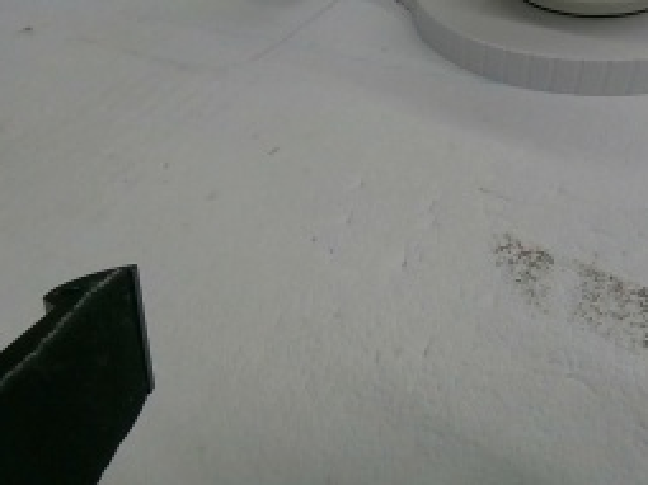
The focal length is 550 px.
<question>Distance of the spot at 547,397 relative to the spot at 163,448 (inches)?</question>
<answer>roughly 3.8 in</answer>
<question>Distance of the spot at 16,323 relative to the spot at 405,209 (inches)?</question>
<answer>roughly 5.1 in</answer>
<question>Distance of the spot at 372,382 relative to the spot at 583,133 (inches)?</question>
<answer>roughly 5.1 in</answer>
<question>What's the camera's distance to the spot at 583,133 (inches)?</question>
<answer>roughly 8.0 in</answer>
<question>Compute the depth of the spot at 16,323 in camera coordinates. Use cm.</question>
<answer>roughly 17.7 cm</answer>
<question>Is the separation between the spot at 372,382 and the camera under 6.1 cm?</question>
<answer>no</answer>
